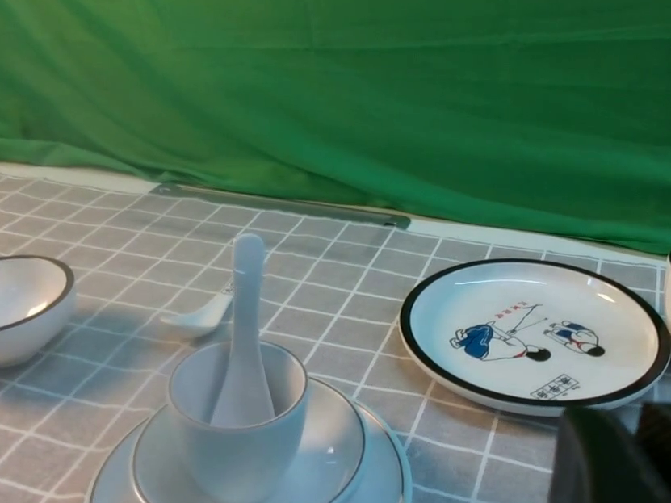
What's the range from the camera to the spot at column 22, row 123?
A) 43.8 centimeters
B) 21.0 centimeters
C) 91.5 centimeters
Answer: C
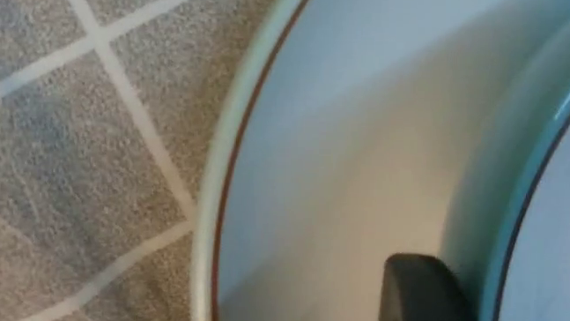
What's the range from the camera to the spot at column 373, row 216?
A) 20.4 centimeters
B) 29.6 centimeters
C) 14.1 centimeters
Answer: C
